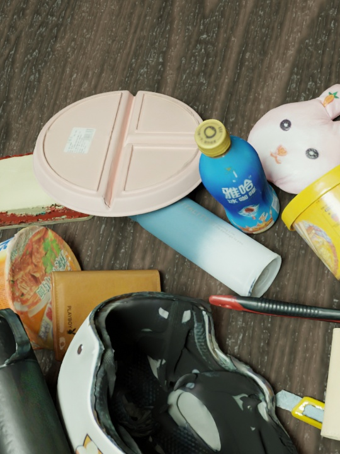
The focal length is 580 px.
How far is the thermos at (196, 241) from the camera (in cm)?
69.6
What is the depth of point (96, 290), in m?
0.664
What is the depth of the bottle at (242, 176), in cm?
61.7
